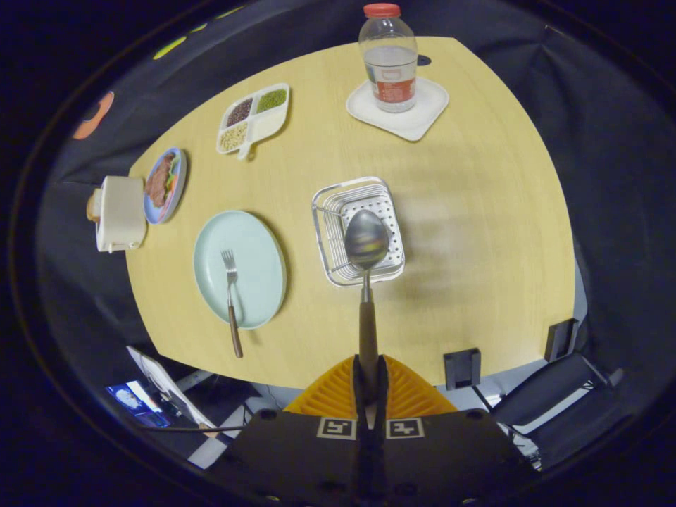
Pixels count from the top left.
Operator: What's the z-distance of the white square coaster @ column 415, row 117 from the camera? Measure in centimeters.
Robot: About 25.8 centimeters.
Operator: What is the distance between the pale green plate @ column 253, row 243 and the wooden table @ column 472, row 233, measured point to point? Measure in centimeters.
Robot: About 31.8 centimeters.
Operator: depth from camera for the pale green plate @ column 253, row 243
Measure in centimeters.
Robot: About 34.5 centimeters.
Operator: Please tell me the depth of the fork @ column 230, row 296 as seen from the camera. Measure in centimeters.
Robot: About 35.2 centimeters.
